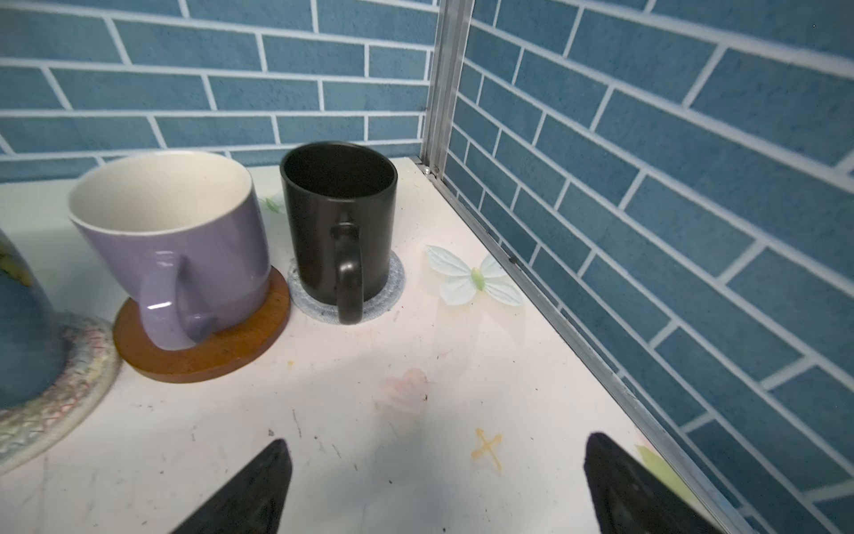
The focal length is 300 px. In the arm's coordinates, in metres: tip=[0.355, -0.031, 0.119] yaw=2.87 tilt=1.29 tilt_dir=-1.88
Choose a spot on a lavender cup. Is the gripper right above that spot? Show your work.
Lavender cup: pixel (185, 240)
Where the gripper would land: (404, 525)
Gap right in the image ≈ -0.132 m
Gap up in the image ≈ 0.093 m
Image right, in the arm's axes = (cos(yaw), sin(yaw)) = (cos(2.87), sin(2.87)) = (-0.963, 0.268)
Image up, in the arm's axes = (-sin(yaw), cos(yaw)) = (-0.268, -0.963)
Move = gap right × image right + gap up × image up = -0.132 × (-0.963, 0.268) + 0.093 × (-0.268, -0.963) = (0.102, -0.125) m
Target = tip + move = (0.355, -0.031) + (0.102, -0.125) = (0.457, -0.156) m
Length of the move = √(0.102² + (-0.125)²) = 0.161 m
Lined up (within 0.02 m)? 0.161 ≥ 0.02, so no
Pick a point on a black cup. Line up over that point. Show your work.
Black cup: pixel (337, 221)
Where the gripper would land: (404, 525)
Gap right in the image ≈ -0.062 m
Gap up in the image ≈ 0.134 m
Image right, in the arm's axes = (cos(yaw), sin(yaw)) = (cos(2.87), sin(2.87)) = (-0.963, 0.268)
Image up, in the arm's axes = (-sin(yaw), cos(yaw)) = (-0.268, -0.963)
Move = gap right × image right + gap up × image up = -0.062 × (-0.963, 0.268) + 0.134 × (-0.268, -0.963) = (0.024, -0.146) m
Target = tip + move = (0.355, -0.031) + (0.024, -0.146) = (0.379, -0.177) m
Length of the move = √(0.024² + (-0.146)²) = 0.148 m
Lined up already (within 0.02 m)? 0.148 ≥ 0.02, so no
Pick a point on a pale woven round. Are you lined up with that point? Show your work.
Pale woven round: pixel (392, 278)
Where the gripper would land: (404, 525)
Gap right in the image ≈ -0.024 m
Gap up in the image ≈ 0.177 m
Image right, in the arm's axes = (cos(yaw), sin(yaw)) = (cos(2.87), sin(2.87)) = (-0.963, 0.268)
Image up, in the arm's axes = (-sin(yaw), cos(yaw)) = (-0.268, -0.963)
Move = gap right × image right + gap up × image up = -0.024 × (-0.963, 0.268) + 0.177 × (-0.268, -0.963) = (-0.024, -0.177) m
Target = tip + move = (0.355, -0.031) + (-0.024, -0.177) = (0.331, -0.208) m
Length of the move = √((-0.024)² + (-0.177)²) = 0.179 m
Lined up (within 0.02 m)? 0.179 ≥ 0.02, so no
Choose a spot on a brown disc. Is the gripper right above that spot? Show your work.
Brown disc: pixel (222, 355)
Where the gripper would land: (404, 525)
Gap right in the image ≈ -0.132 m
Gap up in the image ≈ 0.080 m
Image right, in the arm's axes = (cos(yaw), sin(yaw)) = (cos(2.87), sin(2.87)) = (-0.963, 0.268)
Image up, in the arm's axes = (-sin(yaw), cos(yaw)) = (-0.268, -0.963)
Move = gap right × image right + gap up × image up = -0.132 × (-0.963, 0.268) + 0.080 × (-0.268, -0.963) = (0.106, -0.112) m
Target = tip + move = (0.355, -0.031) + (0.106, -0.112) = (0.461, -0.143) m
Length of the move = √(0.106² + (-0.112)²) = 0.154 m
Lined up (within 0.02 m)? 0.154 ≥ 0.02, so no
